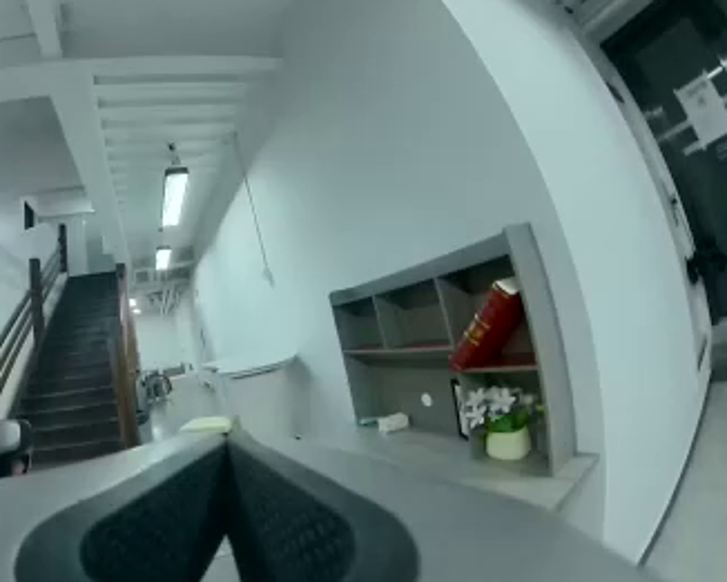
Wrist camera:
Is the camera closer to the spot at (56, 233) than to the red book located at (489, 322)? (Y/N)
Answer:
N
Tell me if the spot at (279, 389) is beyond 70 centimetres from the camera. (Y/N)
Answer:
Y
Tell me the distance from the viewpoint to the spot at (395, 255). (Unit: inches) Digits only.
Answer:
51.5
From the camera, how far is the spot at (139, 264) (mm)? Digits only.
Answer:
4513
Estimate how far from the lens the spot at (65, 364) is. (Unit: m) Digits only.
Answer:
2.899
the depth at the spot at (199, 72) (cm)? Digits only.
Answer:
159.7
